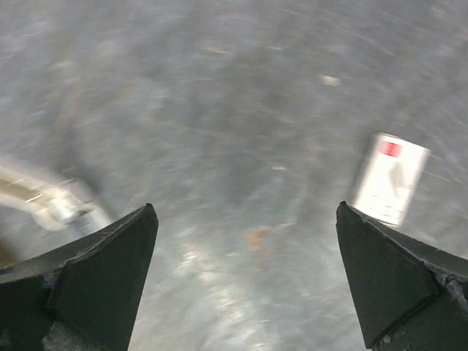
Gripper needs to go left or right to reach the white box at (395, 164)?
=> Right
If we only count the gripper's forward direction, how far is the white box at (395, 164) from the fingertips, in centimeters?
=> ~5.5 cm
